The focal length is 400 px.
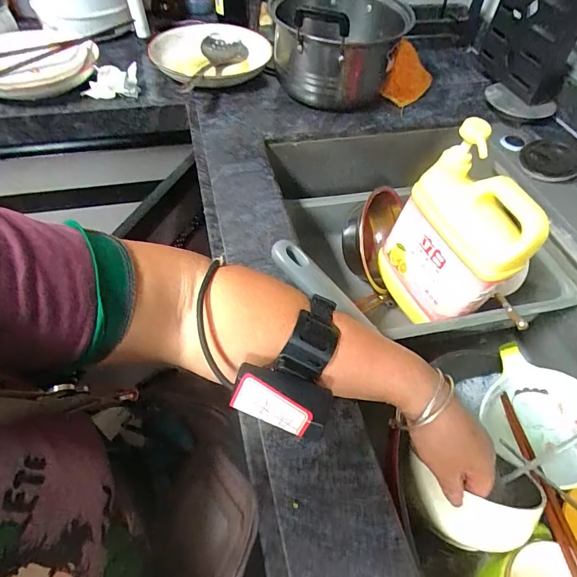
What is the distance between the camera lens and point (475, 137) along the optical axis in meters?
0.406

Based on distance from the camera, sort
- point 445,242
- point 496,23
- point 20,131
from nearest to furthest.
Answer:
point 445,242 → point 20,131 → point 496,23

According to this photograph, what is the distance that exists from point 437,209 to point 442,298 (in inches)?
4.32

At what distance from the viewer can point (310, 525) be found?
28.8 centimetres

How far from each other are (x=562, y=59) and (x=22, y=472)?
0.812 m

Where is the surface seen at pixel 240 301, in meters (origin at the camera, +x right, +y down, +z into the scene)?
(-0.037, 0.010, 0.315)

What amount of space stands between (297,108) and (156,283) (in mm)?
484

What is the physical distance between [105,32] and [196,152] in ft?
1.118

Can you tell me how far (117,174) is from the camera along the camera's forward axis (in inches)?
28.41

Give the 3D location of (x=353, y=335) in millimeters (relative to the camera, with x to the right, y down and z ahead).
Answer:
(52, 37, 322)

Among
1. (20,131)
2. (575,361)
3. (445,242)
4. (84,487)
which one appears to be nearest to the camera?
(84,487)

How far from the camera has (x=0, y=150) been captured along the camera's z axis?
625mm

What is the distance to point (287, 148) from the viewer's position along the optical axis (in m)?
0.623

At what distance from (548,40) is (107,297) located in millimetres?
721

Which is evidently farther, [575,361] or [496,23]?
[496,23]

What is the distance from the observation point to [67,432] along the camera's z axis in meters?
0.270

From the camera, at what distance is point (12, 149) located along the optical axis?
0.628m

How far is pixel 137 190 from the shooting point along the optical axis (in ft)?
2.489

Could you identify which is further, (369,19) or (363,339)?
(369,19)

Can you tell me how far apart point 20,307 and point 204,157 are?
37.8 cm

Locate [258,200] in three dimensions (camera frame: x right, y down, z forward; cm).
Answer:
(-3.8, -10.9, 50.6)

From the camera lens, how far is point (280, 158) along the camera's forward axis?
637 mm

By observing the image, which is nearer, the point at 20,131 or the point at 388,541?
the point at 388,541
